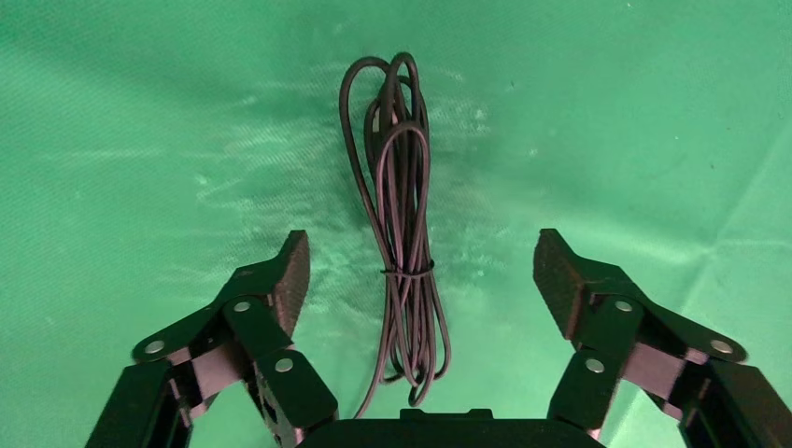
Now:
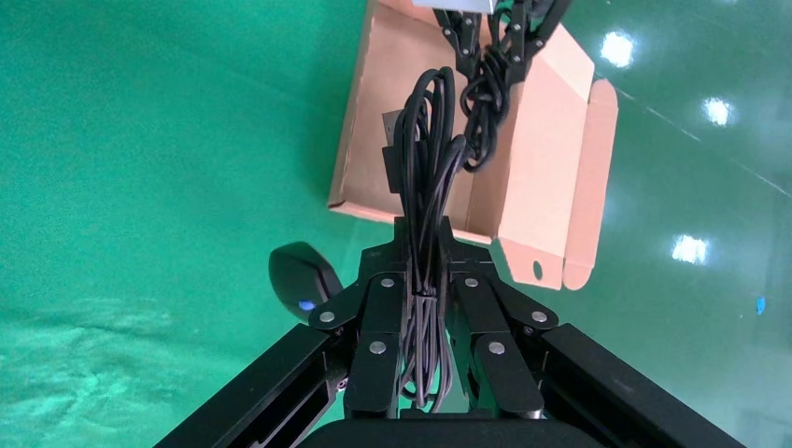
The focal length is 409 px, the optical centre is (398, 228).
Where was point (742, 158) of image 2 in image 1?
out of view
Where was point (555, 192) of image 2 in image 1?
out of view
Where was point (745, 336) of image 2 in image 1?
out of view
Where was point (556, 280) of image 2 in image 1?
out of view
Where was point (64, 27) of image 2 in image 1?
out of view
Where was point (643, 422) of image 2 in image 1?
on the gripper
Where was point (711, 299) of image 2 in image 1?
out of view
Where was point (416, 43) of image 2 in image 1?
out of view
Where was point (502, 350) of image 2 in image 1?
on the gripper
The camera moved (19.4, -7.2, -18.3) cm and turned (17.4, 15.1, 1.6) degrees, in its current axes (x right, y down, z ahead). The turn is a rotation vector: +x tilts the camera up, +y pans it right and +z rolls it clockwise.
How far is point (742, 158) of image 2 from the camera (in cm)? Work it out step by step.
Match in image 1: out of view, so can't triangulate
Depth by eye ≈ 74.5 cm
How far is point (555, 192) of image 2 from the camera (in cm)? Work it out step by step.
Match in image 1: out of view, so can't triangulate
Depth by eye ≈ 50.6 cm
